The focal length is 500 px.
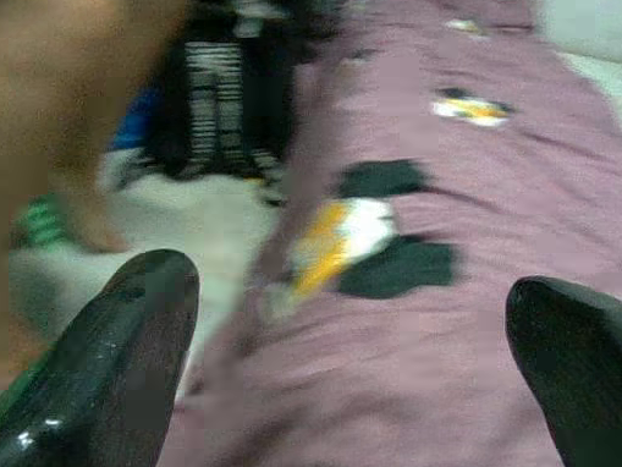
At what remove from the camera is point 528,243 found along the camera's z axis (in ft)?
1.374

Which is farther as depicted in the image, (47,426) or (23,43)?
(23,43)

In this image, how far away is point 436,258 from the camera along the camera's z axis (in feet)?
1.230

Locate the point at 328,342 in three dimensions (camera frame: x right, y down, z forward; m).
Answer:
(0.011, 0.067, 0.302)

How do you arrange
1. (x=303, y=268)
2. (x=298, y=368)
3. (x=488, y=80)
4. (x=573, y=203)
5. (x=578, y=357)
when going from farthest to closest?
1. (x=488, y=80)
2. (x=573, y=203)
3. (x=303, y=268)
4. (x=298, y=368)
5. (x=578, y=357)

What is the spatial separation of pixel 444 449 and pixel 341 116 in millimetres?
508

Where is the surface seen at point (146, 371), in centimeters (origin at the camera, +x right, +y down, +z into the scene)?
(-2.4, 2.0, 7.4)

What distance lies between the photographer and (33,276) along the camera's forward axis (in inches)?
35.44

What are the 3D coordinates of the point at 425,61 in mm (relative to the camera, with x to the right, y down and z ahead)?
(207, -308, 894)

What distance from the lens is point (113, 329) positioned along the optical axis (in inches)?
2.68

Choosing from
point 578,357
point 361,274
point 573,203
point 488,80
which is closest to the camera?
point 578,357

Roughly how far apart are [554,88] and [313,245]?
670mm

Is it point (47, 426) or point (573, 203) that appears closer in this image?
point (47, 426)

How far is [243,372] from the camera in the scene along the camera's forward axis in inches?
13.42

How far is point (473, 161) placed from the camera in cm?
55.7

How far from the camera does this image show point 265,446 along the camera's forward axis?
0.274 metres

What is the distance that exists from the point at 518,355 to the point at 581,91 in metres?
0.968

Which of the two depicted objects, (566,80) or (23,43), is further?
(566,80)

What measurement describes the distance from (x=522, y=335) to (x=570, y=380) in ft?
0.061

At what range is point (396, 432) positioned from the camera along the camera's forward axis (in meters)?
0.235

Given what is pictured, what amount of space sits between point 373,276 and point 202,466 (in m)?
0.177

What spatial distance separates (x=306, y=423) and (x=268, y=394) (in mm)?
42

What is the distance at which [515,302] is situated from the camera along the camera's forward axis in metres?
0.099
